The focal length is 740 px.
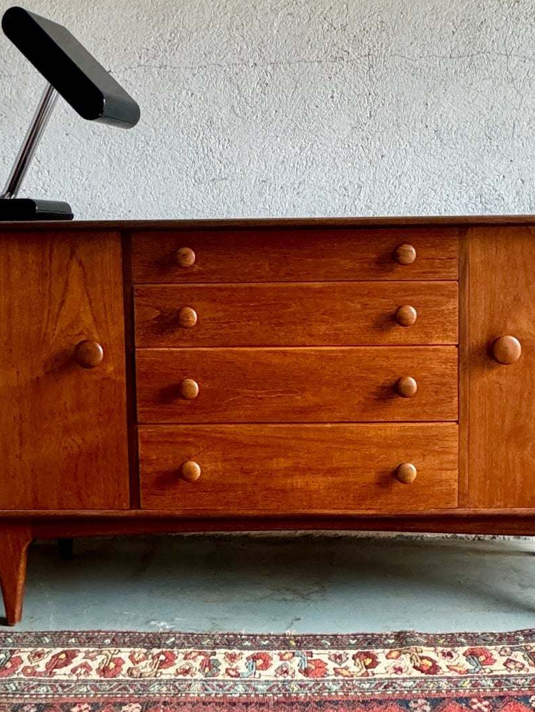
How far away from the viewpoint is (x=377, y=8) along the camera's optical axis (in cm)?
197

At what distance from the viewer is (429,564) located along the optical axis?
2.01 metres

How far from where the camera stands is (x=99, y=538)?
2.25m

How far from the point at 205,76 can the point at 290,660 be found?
1.50 m

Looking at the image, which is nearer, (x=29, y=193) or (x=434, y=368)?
(x=434, y=368)

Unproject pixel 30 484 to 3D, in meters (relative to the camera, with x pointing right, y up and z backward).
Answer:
(-0.51, -0.27, -1.63)

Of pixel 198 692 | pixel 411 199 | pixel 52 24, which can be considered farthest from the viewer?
pixel 411 199

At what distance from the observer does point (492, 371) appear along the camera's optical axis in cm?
151

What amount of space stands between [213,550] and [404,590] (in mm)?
566

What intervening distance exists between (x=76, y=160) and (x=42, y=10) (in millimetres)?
430

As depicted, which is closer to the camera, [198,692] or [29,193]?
[198,692]

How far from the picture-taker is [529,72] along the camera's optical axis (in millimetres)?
1964

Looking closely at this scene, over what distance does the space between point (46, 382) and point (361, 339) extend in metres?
0.67

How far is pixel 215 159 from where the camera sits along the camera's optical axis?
81.1 inches

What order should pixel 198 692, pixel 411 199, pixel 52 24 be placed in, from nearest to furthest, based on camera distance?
pixel 198 692
pixel 52 24
pixel 411 199

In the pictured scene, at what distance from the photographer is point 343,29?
198 cm

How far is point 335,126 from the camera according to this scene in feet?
6.62

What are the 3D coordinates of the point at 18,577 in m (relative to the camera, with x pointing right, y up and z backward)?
(-0.56, -0.49, -1.71)

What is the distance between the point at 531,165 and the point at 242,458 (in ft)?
3.82

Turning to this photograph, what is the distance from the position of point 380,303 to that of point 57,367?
2.27ft

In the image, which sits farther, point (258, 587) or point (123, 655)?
point (258, 587)

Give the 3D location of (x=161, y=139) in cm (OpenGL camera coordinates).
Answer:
(-30, 62, -206)

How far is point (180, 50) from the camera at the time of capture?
79.7 inches
